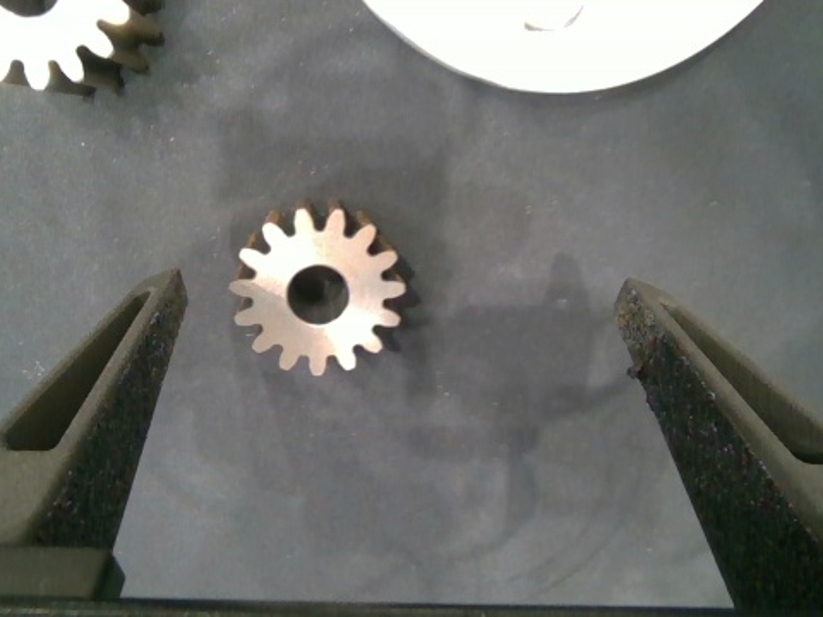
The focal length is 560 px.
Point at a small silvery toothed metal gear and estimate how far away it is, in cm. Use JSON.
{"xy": [318, 283], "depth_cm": 15.7}
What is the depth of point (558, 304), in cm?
16.8
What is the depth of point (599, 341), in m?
0.173
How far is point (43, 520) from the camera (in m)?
0.067
